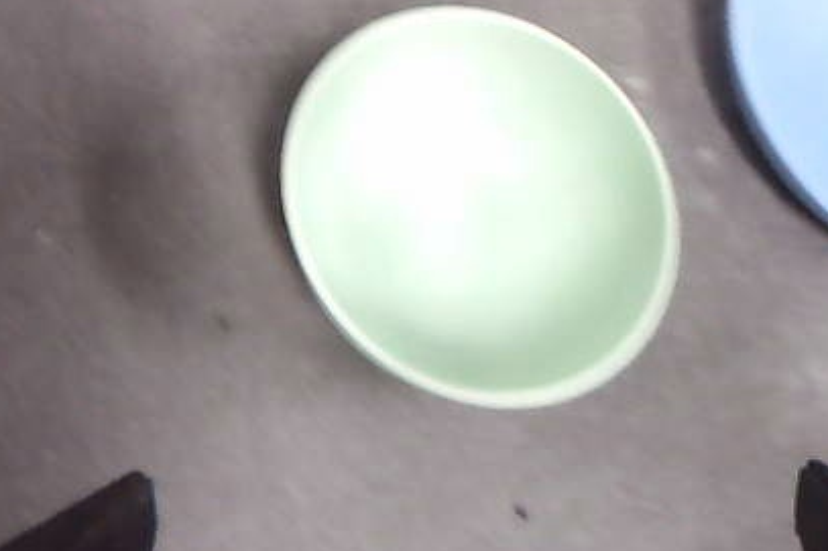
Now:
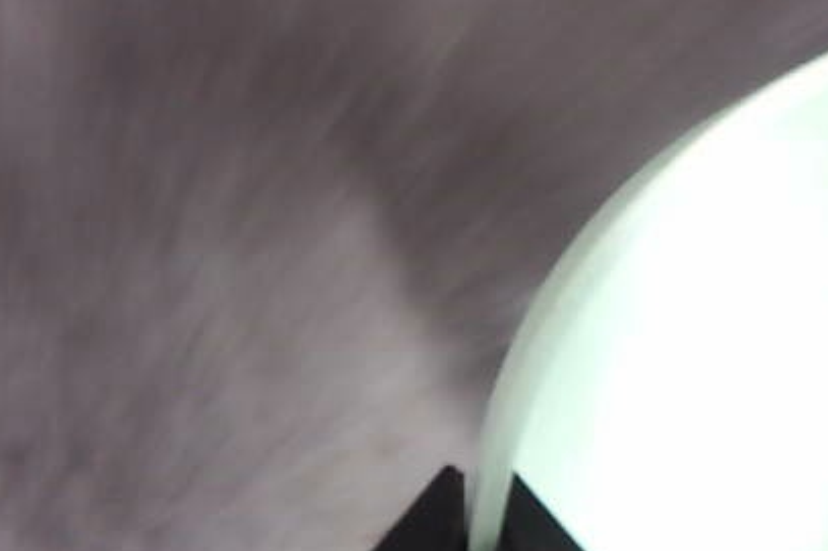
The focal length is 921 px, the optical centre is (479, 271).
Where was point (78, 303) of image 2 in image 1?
[119, 142]
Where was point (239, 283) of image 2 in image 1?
[219, 138]
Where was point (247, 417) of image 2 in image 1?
[223, 216]
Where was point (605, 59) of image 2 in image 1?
hidden
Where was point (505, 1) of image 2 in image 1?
out of view
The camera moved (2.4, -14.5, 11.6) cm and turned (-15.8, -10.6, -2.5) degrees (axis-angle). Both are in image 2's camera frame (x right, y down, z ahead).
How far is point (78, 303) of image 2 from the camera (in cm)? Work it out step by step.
Same point in image 1: (119, 142)
Lens distortion: small
Corrected for the turn = (119, 142) rotated by (15.8, 10.6, 2.5) degrees = (296, -133)
Disparity in y = -133 - 303 = -436 px
Pixels from centre = -133 - 271 = -404 px
Depth = (focal length * move down - pixels from centre * move ahead) / disparity = (921 * (-14.5) - (-404) * 11.6) / (-436) = (-13354.5 - (-4686.4)) / (-436) = -8668.1 / (-436) = 19.9 cm
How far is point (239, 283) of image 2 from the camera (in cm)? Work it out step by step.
Same point in image 1: (219, 138)
Lens distortion: small
Corrected for the turn = (219, 138) rotated by (15.8, 10.6, 2.5) degrees = (395, -138)
Disparity in y = -138 - 283 = -421 px
Pixels from centre = -138 - 271 = -409 px
Depth = (focal length * move down - pixels from centre * move ahead) / disparity = (921 * (-14.5) - (-409) * 11.6) / (-421) = (-13354.5 - (-4744.4)) / (-421) = -8610.1 / (-421) = 20.5 cm
